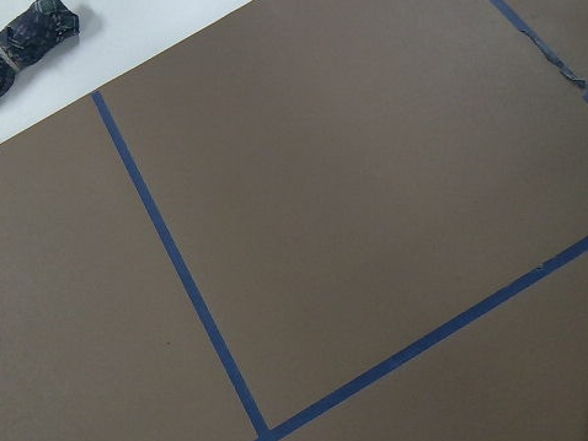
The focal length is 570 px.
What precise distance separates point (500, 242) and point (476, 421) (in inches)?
5.89

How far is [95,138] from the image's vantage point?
596 mm

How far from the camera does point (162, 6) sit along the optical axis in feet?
2.54

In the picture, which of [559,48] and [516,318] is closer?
[516,318]

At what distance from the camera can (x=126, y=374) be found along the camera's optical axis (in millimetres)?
505

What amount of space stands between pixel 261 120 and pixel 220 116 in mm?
43

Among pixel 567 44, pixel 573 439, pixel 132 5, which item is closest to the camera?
pixel 573 439

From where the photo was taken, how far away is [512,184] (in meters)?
0.51

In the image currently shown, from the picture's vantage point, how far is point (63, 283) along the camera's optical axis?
1.792 feet

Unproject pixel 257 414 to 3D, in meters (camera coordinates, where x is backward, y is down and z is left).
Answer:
(-0.475, 0.161, 0.030)

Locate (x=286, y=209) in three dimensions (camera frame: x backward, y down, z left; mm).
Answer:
(-534, -10, 7)

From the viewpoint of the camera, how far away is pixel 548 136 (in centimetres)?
51.5

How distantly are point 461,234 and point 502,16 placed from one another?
9.19 inches

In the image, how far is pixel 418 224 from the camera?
0.51 metres

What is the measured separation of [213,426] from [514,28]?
0.47m

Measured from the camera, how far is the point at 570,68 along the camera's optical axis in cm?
53.4

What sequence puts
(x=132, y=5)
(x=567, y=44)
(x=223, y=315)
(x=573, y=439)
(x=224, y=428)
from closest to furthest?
(x=573, y=439) < (x=224, y=428) < (x=223, y=315) < (x=567, y=44) < (x=132, y=5)

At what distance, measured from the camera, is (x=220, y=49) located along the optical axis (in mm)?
609

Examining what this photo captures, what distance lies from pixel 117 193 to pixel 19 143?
137 mm

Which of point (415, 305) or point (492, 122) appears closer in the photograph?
point (415, 305)

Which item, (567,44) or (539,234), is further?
(567,44)

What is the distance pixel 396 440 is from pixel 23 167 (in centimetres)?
45.3

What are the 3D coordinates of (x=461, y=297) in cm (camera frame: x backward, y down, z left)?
(-48.0, 6.5, -14.1)
